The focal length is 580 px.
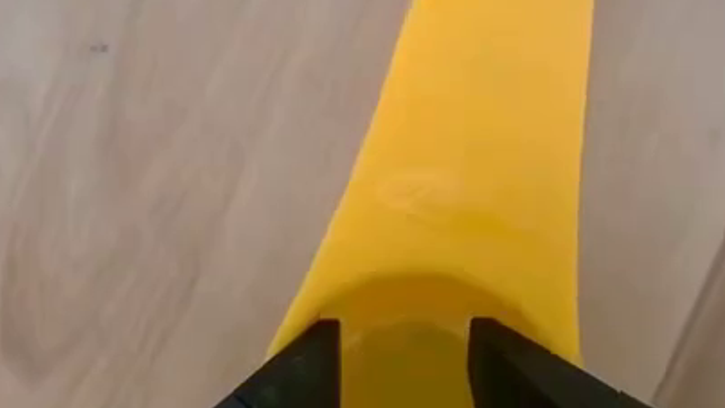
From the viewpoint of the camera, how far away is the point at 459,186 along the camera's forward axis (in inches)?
4.57

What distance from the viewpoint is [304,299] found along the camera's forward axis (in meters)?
0.118

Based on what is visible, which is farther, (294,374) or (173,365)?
(173,365)

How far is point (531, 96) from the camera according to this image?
0.115 metres

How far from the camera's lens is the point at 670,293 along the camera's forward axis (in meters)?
0.113

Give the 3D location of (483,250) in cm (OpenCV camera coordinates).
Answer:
(2.4, 0.9, 11.5)

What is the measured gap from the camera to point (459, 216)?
11.6 cm

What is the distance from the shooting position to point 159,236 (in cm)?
12.5

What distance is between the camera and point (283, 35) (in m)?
0.124

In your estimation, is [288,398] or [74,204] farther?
[74,204]

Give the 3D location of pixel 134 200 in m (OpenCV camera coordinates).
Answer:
(-0.050, -0.001, 0.126)

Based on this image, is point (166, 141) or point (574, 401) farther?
point (166, 141)

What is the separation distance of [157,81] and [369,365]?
2.96 inches

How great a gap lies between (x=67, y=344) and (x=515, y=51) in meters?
0.114

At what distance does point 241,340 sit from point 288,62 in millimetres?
60

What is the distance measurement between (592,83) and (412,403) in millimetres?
72

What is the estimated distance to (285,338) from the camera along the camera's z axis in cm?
11.7

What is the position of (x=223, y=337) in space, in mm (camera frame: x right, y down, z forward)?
(-30, 29, 123)

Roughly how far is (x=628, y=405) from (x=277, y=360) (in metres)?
0.047

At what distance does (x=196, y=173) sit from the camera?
0.410 feet

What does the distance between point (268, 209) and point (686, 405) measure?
3.65 inches
